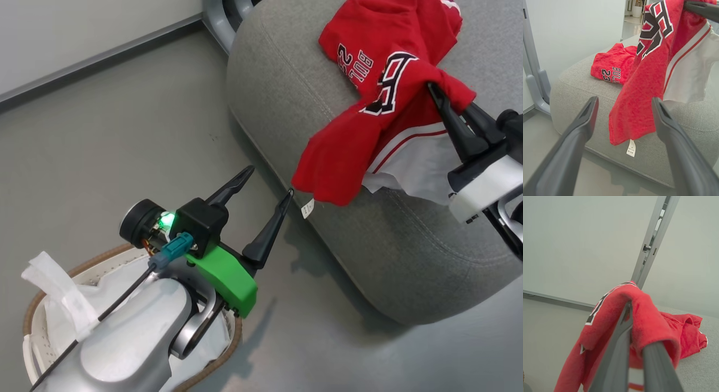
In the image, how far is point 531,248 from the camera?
665mm

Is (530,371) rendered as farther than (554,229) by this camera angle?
No

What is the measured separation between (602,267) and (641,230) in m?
0.266

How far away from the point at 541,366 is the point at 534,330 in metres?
0.191

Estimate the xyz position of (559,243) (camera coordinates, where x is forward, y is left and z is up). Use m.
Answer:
(0.647, 0.289, 0.237)

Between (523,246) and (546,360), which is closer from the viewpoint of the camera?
(546,360)

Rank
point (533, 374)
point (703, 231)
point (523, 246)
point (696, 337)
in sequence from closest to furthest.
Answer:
point (696, 337)
point (533, 374)
point (703, 231)
point (523, 246)

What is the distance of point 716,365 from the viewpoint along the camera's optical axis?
12.87 inches

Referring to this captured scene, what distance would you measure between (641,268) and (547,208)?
1.625 feet

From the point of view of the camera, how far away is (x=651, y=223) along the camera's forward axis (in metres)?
0.589

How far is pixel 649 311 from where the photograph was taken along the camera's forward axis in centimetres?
9.4

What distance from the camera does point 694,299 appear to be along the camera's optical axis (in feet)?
2.614

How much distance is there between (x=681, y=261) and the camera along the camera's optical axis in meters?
0.672

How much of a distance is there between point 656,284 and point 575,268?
0.452 metres

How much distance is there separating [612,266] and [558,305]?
1.399 feet

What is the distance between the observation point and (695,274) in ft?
2.313

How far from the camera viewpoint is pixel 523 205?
22.12 inches

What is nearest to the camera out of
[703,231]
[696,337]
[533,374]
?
[696,337]

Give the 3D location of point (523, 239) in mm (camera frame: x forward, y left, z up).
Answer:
(641, 456, 256)

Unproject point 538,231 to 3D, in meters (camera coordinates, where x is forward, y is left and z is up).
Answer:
(0.621, 0.374, 0.282)

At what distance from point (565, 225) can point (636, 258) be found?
0.357 m

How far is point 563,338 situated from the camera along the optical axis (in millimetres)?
681

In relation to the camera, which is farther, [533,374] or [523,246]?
[523,246]
